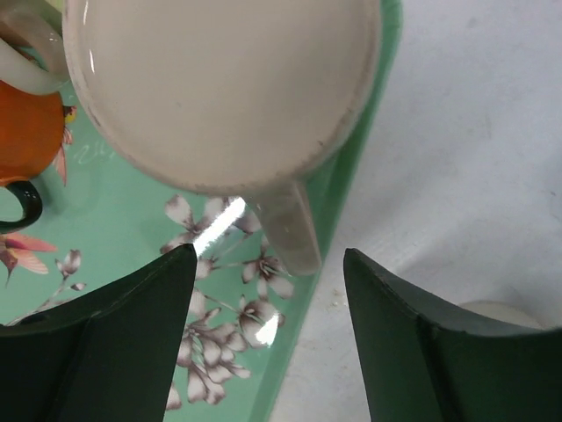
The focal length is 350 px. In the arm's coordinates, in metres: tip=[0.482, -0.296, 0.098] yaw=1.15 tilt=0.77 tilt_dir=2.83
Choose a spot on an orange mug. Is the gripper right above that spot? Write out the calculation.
Orange mug: pixel (32, 119)
Where the gripper would land: (285, 227)
Gap right in the picture ≈ -0.148 m
Gap up in the picture ≈ 0.065 m
Picture right, in the arm's axes = (cos(yaw), sin(yaw)) = (cos(1.15), sin(1.15)) = (0.408, 0.913)
Picture up, in the arm's axes = (-sin(yaw), cos(yaw)) = (-0.913, 0.408)
Move = gap right × picture right + gap up × picture up = -0.148 × (0.408, 0.913) + 0.065 × (-0.913, 0.408) = (-0.120, -0.109) m
Target = tip + move = (0.482, -0.296) + (-0.120, -0.109) = (0.362, -0.405) m
Length of the move = √((-0.120)² + (-0.109)²) = 0.162 m
Lined up (within 0.02 m)? 0.162 ≥ 0.02, so no
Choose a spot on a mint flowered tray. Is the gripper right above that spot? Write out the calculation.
Mint flowered tray: pixel (110, 219)
Where the gripper would land: (285, 227)
Gap right in the picture ≈ -0.118 m
Gap up in the picture ≈ 0.003 m
Picture right, in the arm's axes = (cos(yaw), sin(yaw)) = (cos(1.15), sin(1.15)) = (0.408, 0.913)
Picture up, in the arm's axes = (-sin(yaw), cos(yaw)) = (-0.913, 0.408)
Move = gap right × picture right + gap up × picture up = -0.118 × (0.408, 0.913) + 0.003 × (-0.913, 0.408) = (-0.051, -0.107) m
Target = tip + move = (0.482, -0.296) + (-0.051, -0.107) = (0.431, -0.403) m
Length of the move = √((-0.051)² + (-0.107)²) = 0.119 m
Lined up (within 0.02 m)? 0.119 ≥ 0.02, so no
